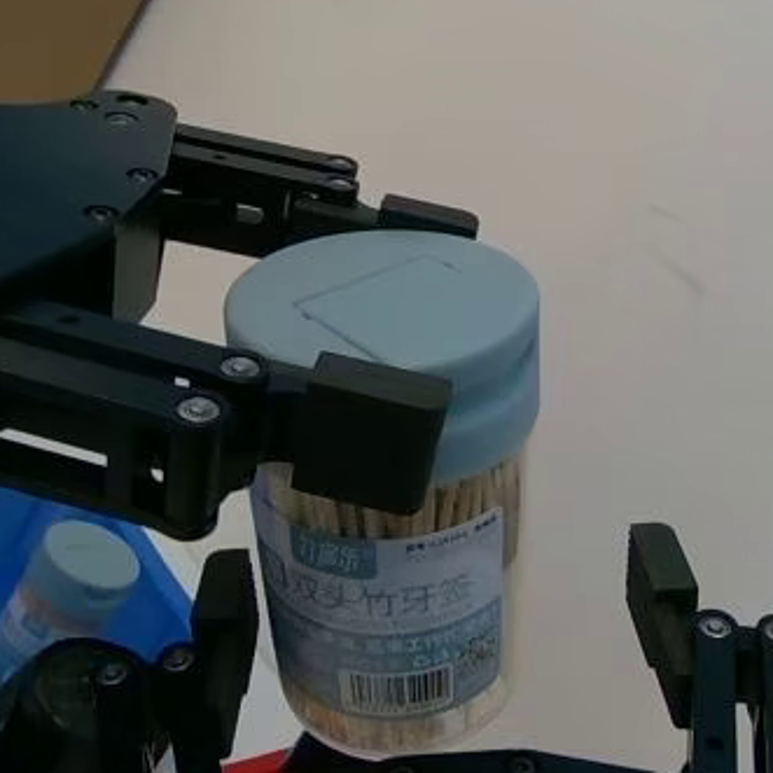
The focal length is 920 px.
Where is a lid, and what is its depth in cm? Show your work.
Location: (437, 304)
Opposite edges: (292, 247), (537, 411)
Span in the image = √((537 - 292)² + (411 - 247)²) = 295 px
Physical span ≈ 4.9 cm
Depth = focal length × physical span / span in the image = 920 × 4.9 / 295 = 15.3 cm
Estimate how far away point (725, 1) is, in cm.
49.9
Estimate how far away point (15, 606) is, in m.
0.44
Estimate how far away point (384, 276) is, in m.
0.15
